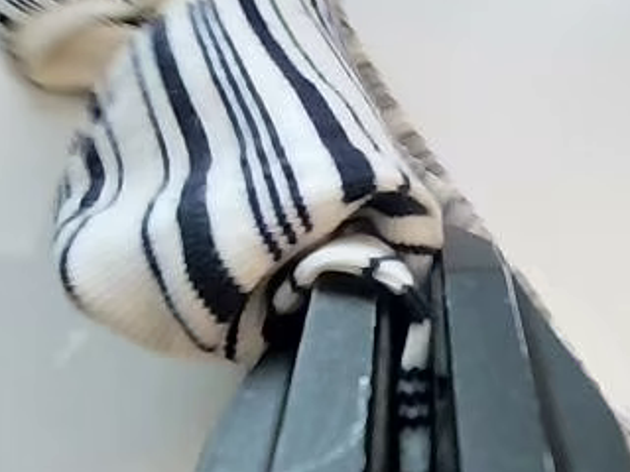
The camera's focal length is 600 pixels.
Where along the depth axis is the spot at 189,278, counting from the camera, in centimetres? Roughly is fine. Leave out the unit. 8
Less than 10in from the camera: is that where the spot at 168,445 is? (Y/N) Y
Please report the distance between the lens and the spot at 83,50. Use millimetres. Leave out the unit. 218
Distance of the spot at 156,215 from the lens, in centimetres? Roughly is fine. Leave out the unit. 9
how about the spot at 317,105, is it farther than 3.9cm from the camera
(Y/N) Y
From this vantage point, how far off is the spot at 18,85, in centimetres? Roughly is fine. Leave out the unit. 22
